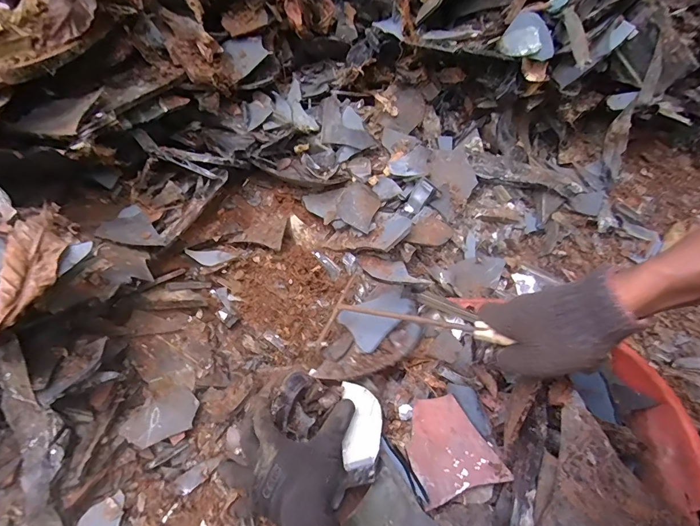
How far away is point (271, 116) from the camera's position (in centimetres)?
76.0

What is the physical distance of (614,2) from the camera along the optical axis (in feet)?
2.211

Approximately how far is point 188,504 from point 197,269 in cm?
35.8

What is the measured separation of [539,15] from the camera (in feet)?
2.098

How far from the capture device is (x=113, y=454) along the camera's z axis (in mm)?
484

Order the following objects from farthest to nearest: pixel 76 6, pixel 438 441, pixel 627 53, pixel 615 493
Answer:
pixel 627 53, pixel 76 6, pixel 438 441, pixel 615 493

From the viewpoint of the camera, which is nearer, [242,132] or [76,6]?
[76,6]

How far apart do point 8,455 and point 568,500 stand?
627 mm

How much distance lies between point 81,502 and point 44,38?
0.608 metres

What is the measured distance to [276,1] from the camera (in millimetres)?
781

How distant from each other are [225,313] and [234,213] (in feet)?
0.692

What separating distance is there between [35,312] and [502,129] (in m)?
0.842

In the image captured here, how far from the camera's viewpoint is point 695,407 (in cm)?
53.0

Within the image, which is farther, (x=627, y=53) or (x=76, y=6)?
(x=627, y=53)

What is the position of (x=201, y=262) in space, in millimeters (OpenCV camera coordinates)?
(-260, -1, 667)

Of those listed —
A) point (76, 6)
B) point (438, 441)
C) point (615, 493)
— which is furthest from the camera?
point (76, 6)

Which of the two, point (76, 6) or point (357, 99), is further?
point (357, 99)

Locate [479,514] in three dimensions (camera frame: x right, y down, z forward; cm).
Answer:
(13.6, 26.2, 38.5)

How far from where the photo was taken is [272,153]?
2.505 ft

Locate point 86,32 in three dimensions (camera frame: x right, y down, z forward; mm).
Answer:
(-388, -340, 573)

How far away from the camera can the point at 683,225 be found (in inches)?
27.88

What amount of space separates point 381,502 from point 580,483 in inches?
7.96

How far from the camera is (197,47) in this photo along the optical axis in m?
0.681
